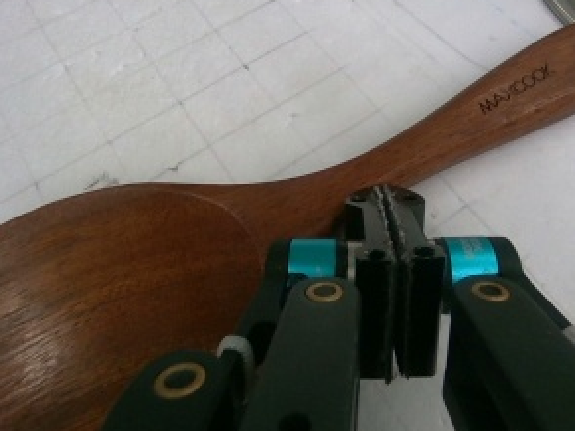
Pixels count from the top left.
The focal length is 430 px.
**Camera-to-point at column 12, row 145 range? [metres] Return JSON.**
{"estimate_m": 0.138}

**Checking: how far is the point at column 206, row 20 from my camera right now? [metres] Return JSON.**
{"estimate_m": 0.149}

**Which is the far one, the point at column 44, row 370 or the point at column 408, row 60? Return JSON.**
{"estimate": "point at column 408, row 60"}

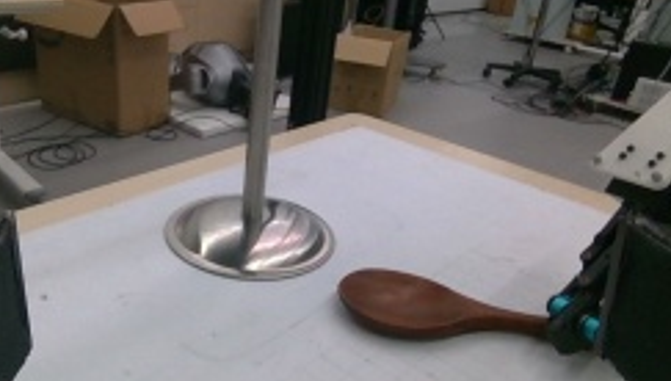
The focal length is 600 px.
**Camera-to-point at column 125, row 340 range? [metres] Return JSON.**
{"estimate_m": 0.379}

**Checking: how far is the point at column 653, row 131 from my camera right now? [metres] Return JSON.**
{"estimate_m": 0.401}

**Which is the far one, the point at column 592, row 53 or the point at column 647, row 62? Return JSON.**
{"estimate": "point at column 592, row 53"}

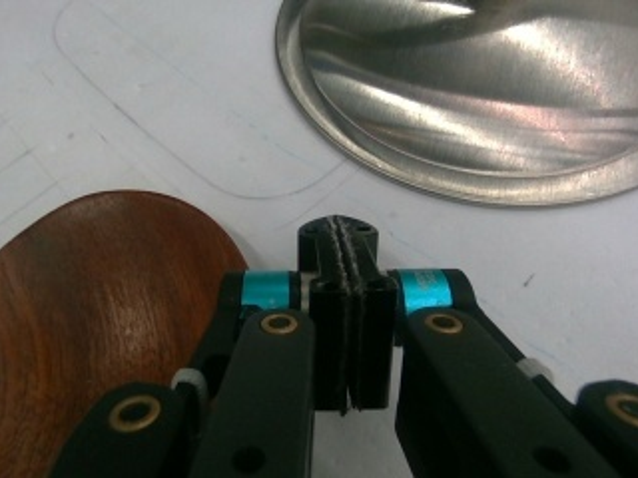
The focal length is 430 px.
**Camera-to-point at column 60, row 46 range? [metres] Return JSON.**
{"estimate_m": 0.164}

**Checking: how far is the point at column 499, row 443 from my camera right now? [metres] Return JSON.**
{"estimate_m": 0.045}

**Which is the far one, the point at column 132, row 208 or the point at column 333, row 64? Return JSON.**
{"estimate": "point at column 333, row 64"}

